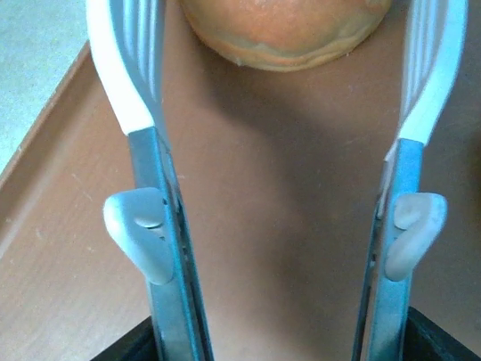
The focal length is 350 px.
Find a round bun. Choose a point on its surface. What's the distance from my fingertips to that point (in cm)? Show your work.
Where the fingertips would meet: pixel (285, 325), depth ≈ 9.6 cm
Round bun: pixel (284, 27), depth ≈ 11.8 cm
Forward = object depth − fingertip depth = 11.8 − 9.6 = 2.2 cm
Right of the fingertips ≈ 0.0 cm
Down from the fingertips ≈ -9.4 cm
Total distance = √(forward² + right² + down²) = √(2.2² + 0.0² + (-9.4)²) = 9.7 cm
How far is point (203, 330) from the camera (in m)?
0.081
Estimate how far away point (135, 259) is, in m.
0.068
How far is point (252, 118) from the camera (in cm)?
14.8
